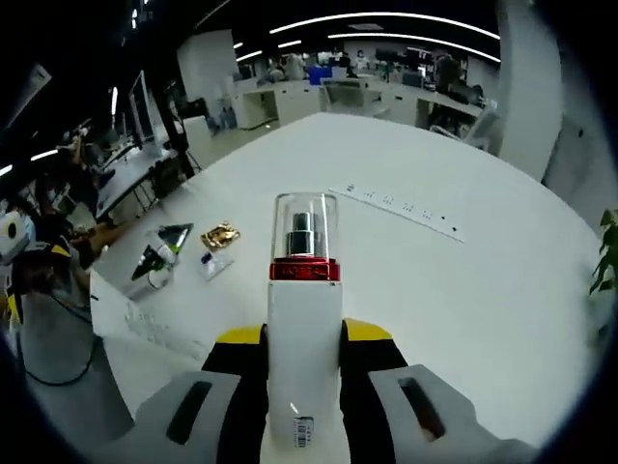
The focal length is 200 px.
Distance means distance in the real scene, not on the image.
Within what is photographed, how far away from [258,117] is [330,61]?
3.018 m

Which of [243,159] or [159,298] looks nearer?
[159,298]

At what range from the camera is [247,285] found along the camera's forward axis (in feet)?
0.944

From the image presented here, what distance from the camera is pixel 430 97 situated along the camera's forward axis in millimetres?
1557

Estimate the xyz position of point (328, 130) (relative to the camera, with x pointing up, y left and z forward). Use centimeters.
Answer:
(39.1, -9.0, 71.1)

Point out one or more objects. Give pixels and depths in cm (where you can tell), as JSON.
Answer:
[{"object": "little clear vial", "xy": [212, 263]}, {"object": "silvery-dark packet", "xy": [162, 249], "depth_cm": 32.1}, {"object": "white power strip", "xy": [401, 208], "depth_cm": 36.3}]

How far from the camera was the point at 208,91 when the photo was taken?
324.9 cm

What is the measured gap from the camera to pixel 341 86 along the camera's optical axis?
150.0 cm

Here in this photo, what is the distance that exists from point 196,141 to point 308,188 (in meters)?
1.965

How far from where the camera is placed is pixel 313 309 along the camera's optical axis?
0.095 m

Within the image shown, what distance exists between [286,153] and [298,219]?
1.776 ft

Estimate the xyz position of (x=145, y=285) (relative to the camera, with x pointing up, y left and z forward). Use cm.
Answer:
(-9.3, 28.4, 27.3)

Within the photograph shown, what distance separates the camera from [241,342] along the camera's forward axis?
81 millimetres

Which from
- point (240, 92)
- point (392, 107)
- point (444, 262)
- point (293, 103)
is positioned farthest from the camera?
point (240, 92)

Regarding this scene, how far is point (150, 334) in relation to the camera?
231 mm

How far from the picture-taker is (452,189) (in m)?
0.388

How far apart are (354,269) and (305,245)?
0.195 meters

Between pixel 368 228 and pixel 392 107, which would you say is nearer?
pixel 368 228
